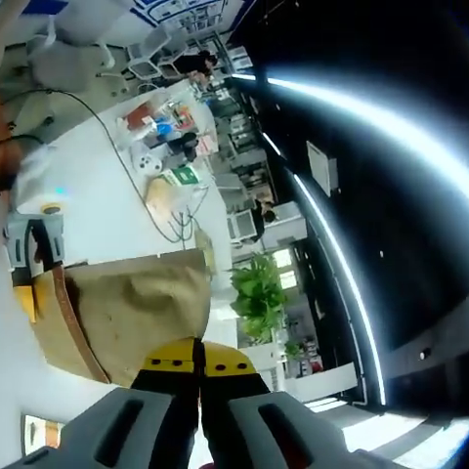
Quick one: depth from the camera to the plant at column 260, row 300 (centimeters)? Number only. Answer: 76.0
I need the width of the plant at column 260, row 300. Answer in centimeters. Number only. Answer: 21.4
